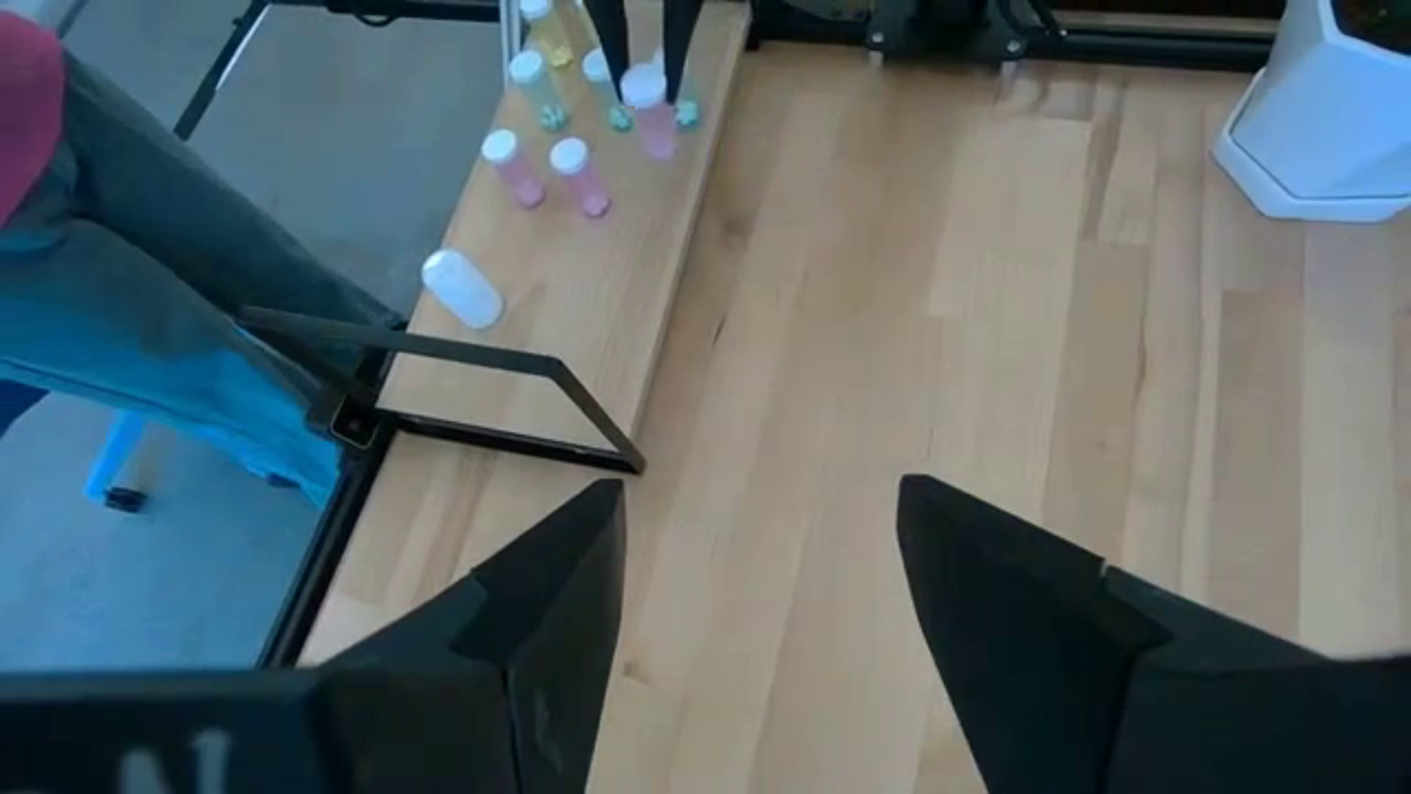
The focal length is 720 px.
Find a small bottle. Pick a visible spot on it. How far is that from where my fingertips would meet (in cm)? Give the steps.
Where the fingertips would meet: pixel (772, 514), depth ≈ 10.9 cm
Small bottle: pixel (569, 164), depth ≈ 49.2 cm
Ahead = object depth - fingertip depth = 49.2 - 10.9 = 38.3 cm
Right of the fingertips ≈ -10.3 cm
Down from the fingertips ≈ -17.7 cm
Total distance = sqrt(ahead^2 + right^2 + down^2) = sqrt(38.3^2 + (-10.3)^2 + (-17.7)^2) = 43.4 cm
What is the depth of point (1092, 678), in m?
0.065
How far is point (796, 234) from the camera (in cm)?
56.3
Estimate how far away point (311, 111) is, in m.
2.014
